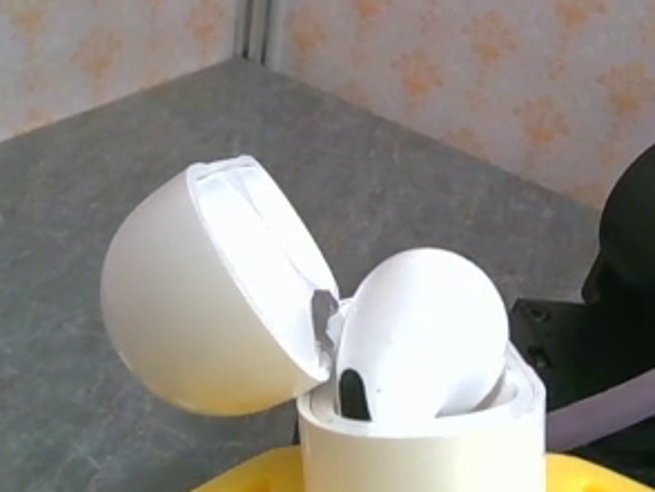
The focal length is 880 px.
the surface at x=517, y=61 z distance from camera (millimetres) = 810
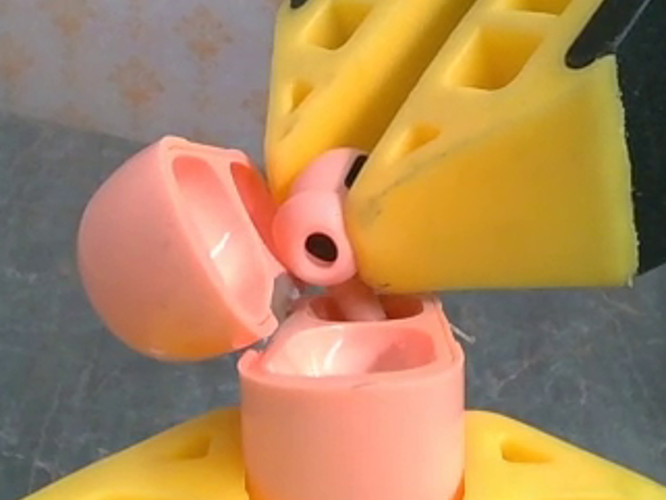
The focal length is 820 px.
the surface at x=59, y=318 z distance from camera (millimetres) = 540
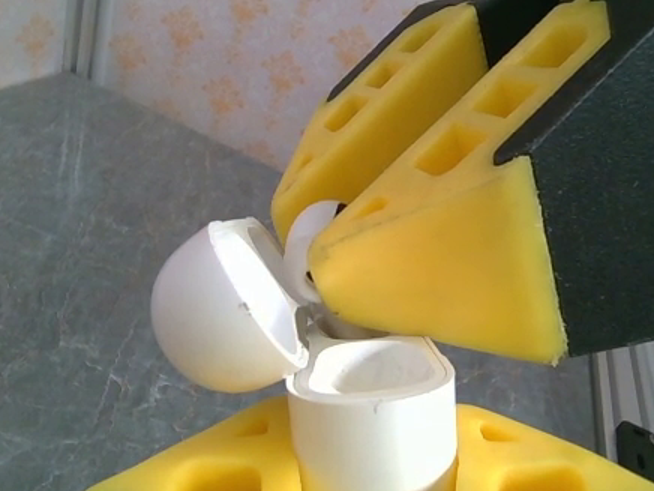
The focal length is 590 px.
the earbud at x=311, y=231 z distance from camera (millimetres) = 104
